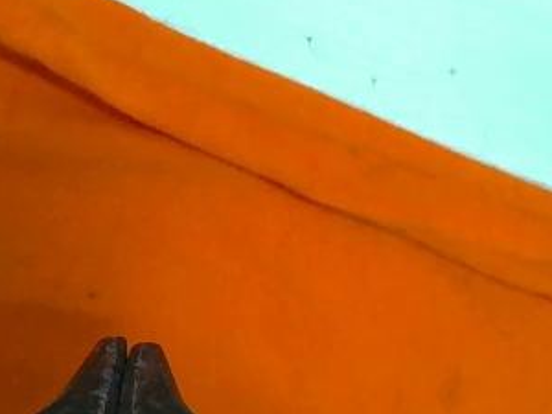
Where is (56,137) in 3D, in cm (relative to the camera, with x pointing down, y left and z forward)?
(-1.7, 5.2, 16.9)

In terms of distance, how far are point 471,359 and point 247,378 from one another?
58mm

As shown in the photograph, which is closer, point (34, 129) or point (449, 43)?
point (34, 129)

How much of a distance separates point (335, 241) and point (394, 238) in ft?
0.049

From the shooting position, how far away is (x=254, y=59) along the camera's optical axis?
0.182m

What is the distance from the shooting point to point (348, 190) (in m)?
0.183

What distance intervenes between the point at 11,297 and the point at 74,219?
0.078ft

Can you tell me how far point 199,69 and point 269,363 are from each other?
73 mm

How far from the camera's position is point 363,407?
183mm

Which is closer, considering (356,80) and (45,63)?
(45,63)

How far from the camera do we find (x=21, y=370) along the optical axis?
0.541 feet

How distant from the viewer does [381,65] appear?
18.9 cm

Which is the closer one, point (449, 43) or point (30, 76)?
point (30, 76)

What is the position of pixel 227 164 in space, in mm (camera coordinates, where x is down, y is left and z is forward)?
(-10, 12, 177)

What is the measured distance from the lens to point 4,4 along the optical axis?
0.164m

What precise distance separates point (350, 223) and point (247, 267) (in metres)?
0.028

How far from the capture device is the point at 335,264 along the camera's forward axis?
0.599 ft

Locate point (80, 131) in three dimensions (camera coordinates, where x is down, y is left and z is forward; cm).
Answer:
(-1.8, 4.7, 17.0)

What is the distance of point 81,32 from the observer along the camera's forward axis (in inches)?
6.63

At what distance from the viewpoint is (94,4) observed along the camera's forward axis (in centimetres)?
17.0

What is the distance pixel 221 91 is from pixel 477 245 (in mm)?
75
